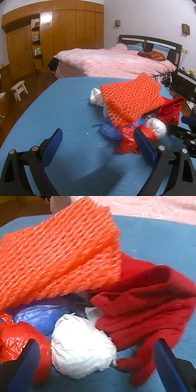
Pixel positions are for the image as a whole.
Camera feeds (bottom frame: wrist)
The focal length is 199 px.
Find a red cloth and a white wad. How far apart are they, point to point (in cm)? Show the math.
Red cloth: at (148, 304), depth ≈ 13.5 cm
White wad: at (80, 353), depth ≈ 14.7 cm
Gap across the image ≈ 6.2 cm
Depth gap = 14.7 − 13.5 = 1.2 cm
Distance = √(gap across the image² + depth gap²) = √(6.2² + 1.2²) = 6.3 cm
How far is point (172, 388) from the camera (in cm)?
7.8
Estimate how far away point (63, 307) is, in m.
0.195
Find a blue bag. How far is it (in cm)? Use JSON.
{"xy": [38, 317], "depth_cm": 18.3}
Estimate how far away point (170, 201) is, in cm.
55.0
